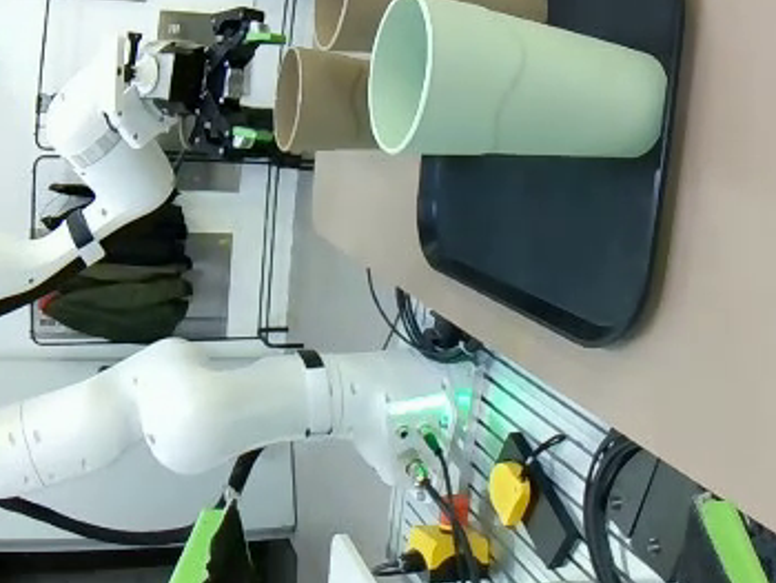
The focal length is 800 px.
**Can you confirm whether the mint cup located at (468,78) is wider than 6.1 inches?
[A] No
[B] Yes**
A

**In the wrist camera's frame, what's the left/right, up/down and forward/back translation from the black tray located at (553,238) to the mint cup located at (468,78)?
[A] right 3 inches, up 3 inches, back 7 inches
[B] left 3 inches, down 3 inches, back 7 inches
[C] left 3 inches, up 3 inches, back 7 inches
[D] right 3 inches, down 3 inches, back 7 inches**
C

